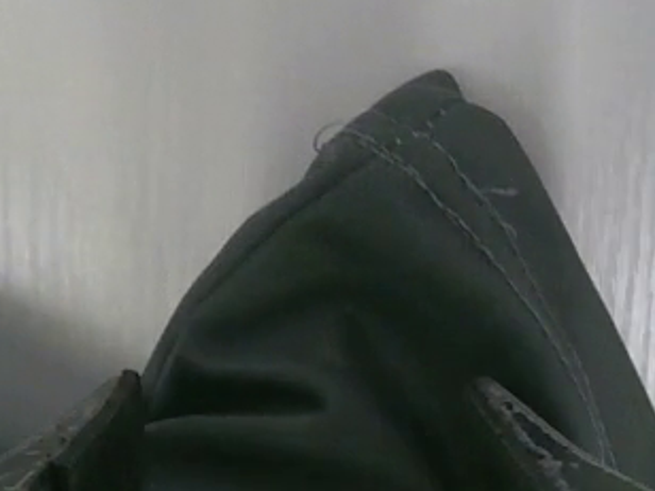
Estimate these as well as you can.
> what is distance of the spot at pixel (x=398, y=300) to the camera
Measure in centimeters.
14.8
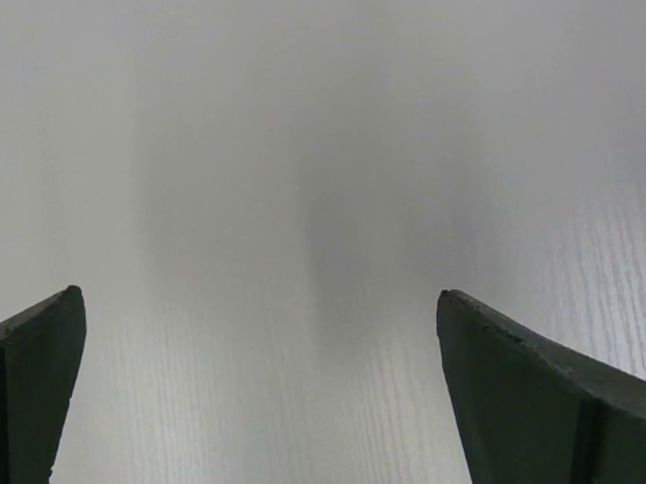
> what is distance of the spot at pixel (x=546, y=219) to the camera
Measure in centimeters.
24.2
